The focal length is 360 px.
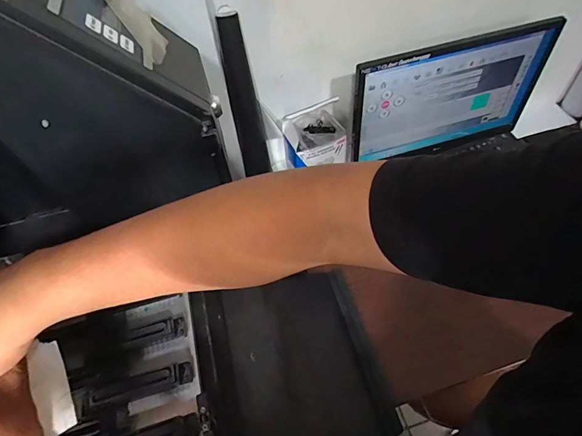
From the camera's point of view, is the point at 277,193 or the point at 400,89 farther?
the point at 400,89

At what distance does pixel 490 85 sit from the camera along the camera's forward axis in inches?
30.32

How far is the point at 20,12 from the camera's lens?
27.6 cm

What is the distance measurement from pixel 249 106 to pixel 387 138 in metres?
0.31

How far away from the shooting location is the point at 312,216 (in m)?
0.27

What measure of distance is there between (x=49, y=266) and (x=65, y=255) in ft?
0.04

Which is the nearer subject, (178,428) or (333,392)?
(178,428)

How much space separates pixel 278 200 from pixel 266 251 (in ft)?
0.13

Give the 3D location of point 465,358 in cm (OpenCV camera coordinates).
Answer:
(35.2, 28.3, 71.5)

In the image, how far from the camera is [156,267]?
0.26 m

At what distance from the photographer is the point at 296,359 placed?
61.1 centimetres

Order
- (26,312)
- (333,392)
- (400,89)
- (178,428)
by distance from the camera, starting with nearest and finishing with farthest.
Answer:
(26,312) → (178,428) → (333,392) → (400,89)

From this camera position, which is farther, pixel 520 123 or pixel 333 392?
pixel 520 123

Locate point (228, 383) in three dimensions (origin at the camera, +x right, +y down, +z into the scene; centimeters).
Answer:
(-8.5, 22.7, 49.3)

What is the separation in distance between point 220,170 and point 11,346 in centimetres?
27.0

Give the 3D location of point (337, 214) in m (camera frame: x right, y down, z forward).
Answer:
(0.034, -0.002, 0.267)

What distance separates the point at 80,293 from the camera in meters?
0.25

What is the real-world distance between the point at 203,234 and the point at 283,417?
0.40 m

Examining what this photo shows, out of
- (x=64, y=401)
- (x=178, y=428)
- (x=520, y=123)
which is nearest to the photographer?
(x=64, y=401)

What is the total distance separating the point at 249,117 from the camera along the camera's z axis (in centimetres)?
73.6

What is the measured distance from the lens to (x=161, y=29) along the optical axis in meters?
0.41

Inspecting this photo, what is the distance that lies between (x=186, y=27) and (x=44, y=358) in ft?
1.57

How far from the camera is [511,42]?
685 millimetres
